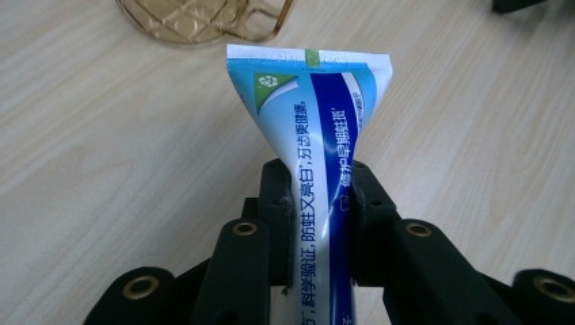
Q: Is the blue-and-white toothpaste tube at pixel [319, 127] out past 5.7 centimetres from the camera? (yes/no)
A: Yes
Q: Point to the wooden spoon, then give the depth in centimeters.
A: I can't find the wooden spoon in this picture.
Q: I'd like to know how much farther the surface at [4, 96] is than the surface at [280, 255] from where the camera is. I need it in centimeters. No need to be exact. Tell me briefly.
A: The surface at [4, 96] is farther by 6 centimetres.
